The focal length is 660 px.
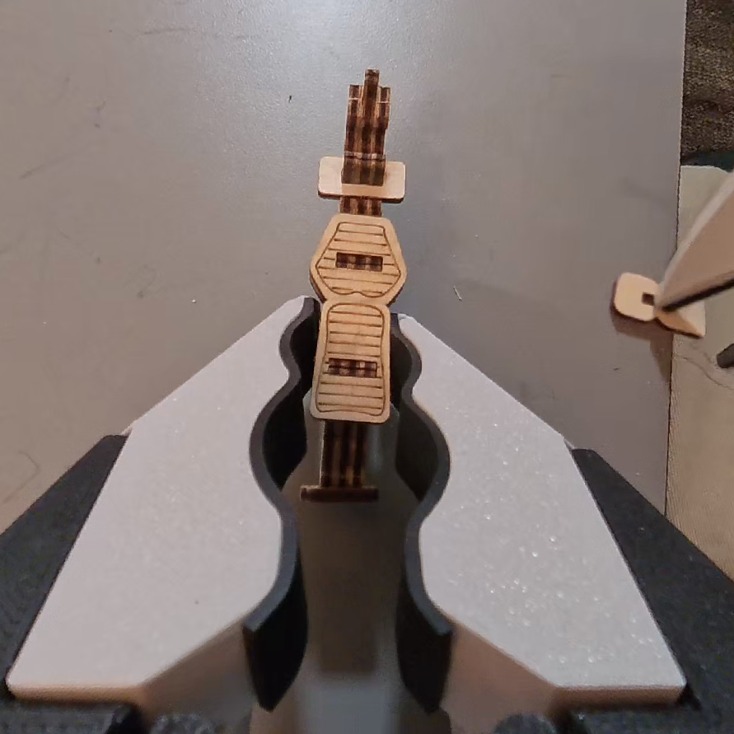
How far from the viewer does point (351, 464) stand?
0.438ft

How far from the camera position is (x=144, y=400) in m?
0.159

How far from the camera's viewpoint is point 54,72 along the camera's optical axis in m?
0.187

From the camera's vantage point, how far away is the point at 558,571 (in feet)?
0.248

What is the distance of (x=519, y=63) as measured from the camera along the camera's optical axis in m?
0.199

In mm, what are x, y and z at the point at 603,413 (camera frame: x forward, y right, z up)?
(166, 59, -12)

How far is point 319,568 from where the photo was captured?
0.491ft

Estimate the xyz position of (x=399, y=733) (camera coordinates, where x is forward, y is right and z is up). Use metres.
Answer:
(0.140, 0.007, -0.078)

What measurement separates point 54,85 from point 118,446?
0.139 m

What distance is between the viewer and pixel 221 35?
19.6 cm

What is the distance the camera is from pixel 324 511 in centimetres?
15.4

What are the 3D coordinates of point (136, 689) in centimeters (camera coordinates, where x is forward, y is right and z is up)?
(6.3, -2.2, -3.1)

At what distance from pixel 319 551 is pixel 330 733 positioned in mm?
38

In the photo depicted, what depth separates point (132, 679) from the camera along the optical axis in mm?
63
